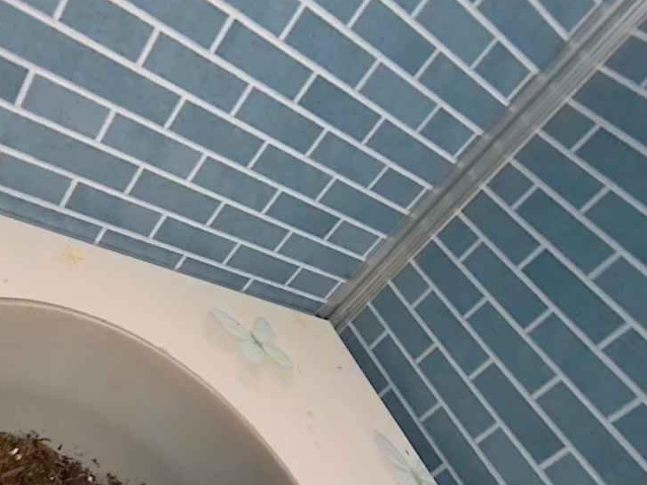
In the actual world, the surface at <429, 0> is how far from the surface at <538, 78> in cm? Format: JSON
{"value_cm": 22.1}
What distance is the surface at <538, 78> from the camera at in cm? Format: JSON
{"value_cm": 88.9}
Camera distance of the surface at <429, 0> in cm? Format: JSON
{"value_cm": 72.9}
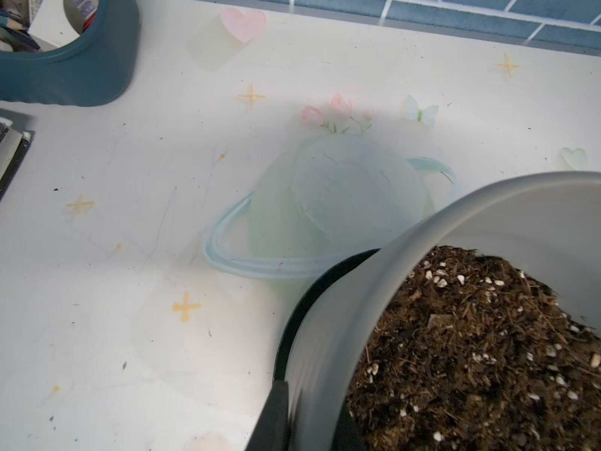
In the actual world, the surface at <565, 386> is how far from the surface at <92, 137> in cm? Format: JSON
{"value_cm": 40.7}
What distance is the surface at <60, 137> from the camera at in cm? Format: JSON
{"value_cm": 25.5}
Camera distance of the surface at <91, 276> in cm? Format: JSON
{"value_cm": 22.4}
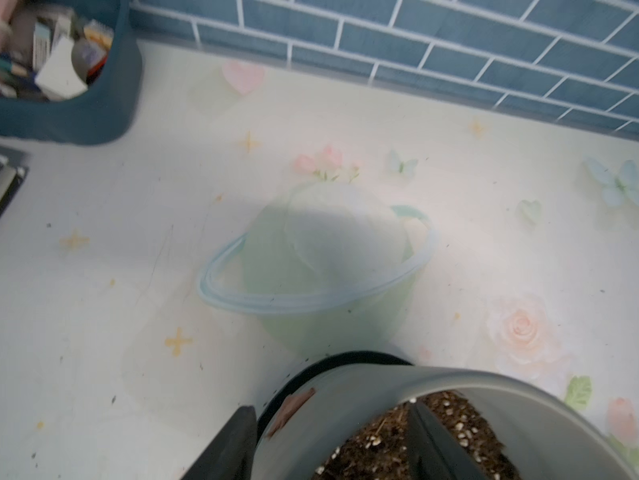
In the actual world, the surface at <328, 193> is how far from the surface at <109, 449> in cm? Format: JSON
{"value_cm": 30.0}
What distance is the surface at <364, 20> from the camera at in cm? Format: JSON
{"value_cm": 34.9}
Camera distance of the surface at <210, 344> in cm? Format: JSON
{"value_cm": 25.4}
